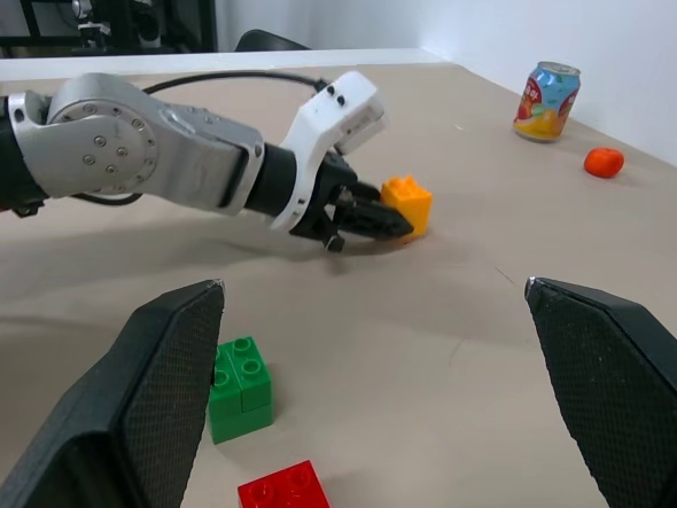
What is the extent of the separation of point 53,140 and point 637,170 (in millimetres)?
625

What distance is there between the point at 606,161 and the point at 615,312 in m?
0.567

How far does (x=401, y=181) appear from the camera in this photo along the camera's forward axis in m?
0.370

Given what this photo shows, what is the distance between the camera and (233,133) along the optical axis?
28.1 centimetres

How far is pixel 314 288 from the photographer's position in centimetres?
32.6

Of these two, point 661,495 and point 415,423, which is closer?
point 661,495

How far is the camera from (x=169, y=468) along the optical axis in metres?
0.070

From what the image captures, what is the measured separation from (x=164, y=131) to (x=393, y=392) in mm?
194

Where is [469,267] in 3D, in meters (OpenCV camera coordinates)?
(0.106, 0.011, 0.366)

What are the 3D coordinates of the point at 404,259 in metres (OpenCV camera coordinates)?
(0.054, 0.005, 0.366)

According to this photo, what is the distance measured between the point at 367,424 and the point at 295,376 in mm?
49

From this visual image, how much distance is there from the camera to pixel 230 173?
283 mm

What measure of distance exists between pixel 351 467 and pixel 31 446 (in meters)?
0.193

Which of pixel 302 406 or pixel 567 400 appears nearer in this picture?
pixel 567 400

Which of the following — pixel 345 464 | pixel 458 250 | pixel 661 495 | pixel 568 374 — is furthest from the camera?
pixel 458 250

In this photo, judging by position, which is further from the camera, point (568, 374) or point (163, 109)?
point (163, 109)

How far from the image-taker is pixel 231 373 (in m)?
0.218

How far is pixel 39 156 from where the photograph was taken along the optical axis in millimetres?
232

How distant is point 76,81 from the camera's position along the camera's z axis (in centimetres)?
23.7

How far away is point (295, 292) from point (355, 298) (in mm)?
42

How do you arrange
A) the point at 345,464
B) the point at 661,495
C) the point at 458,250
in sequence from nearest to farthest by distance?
the point at 661,495 → the point at 345,464 → the point at 458,250

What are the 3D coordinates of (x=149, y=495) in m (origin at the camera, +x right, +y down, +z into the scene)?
(-0.026, 0.034, 0.064)

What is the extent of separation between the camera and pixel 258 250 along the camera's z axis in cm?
35.3
